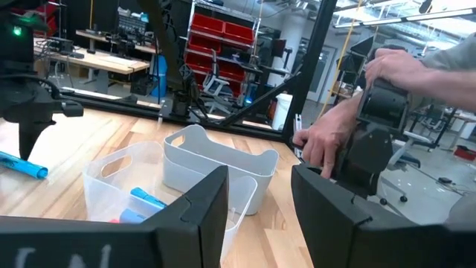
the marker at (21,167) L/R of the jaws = Left.
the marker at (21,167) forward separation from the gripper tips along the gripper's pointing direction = 22 cm.
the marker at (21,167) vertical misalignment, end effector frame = 11 cm down.
